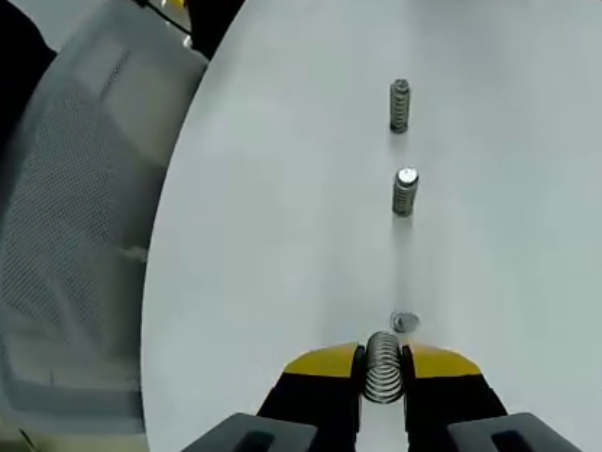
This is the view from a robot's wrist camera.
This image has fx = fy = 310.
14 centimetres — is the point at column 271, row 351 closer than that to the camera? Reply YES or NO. NO
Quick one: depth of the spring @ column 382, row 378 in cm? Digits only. 9.8
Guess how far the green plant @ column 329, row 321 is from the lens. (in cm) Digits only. green plant not visible
